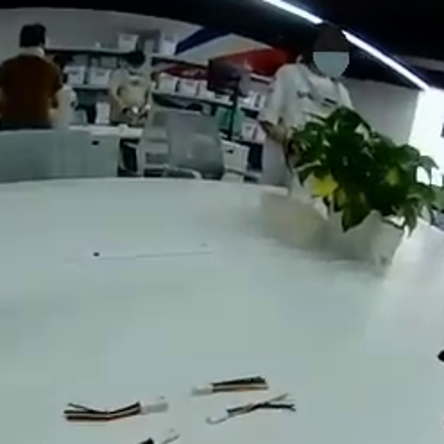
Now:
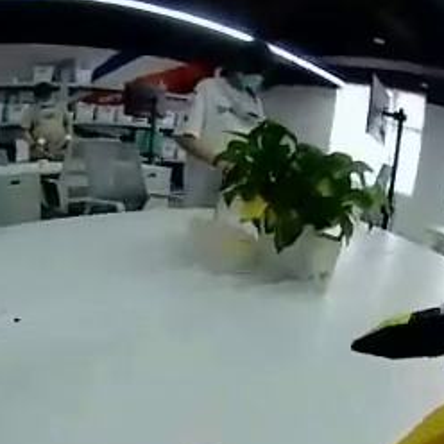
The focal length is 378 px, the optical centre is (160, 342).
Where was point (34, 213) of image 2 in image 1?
[112, 173]
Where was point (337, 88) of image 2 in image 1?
[419, 90]
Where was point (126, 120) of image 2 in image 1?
[208, 96]
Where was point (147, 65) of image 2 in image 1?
[232, 44]
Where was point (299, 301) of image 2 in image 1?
[359, 279]
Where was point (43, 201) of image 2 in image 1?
[121, 164]
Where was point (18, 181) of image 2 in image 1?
[98, 142]
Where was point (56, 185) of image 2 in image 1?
[135, 150]
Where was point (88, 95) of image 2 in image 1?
[171, 67]
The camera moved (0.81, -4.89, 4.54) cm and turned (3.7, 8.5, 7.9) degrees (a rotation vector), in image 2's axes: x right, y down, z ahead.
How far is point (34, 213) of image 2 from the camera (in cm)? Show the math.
Same point in image 1: (112, 173)
Lens distortion: too large to triangulate
Depth by eye ≈ 284.1 cm
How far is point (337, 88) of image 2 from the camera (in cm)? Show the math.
Same point in image 1: (419, 90)
Lens distortion: too large to triangulate
Depth by eye ≈ 482.1 cm
